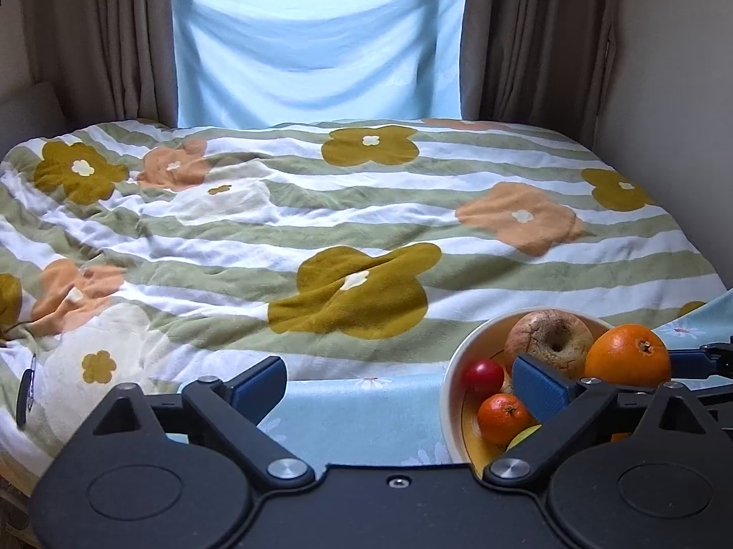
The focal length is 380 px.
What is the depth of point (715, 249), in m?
0.78
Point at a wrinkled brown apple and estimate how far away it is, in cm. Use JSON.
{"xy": [550, 341], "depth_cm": 25.4}
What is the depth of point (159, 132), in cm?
106.6
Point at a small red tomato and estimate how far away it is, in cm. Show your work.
Location: (484, 372)
Endpoints: (471, 393), (500, 364)
Span in pixels = √((500 - 471)² + (393 - 364)²) = 41 px
Actual span ≈ 3.1 cm
Distance from the camera = focal length × actual span / span in pixels = 380 × 3.1 / 41 = 28.7 cm
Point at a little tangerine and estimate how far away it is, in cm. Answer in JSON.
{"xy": [504, 417], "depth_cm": 24.1}
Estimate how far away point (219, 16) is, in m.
1.02
